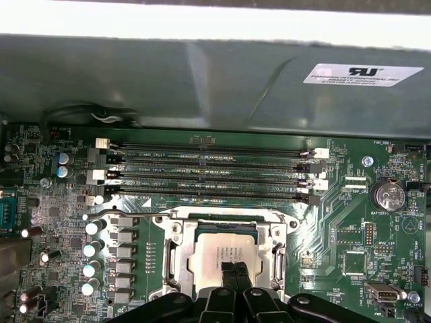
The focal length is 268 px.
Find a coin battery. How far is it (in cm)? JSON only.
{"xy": [390, 197], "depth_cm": 18.3}
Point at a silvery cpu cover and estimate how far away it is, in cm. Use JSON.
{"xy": [277, 258], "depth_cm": 18.1}
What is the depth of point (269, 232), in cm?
18.1
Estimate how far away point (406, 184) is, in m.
0.189
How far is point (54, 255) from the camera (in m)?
0.180
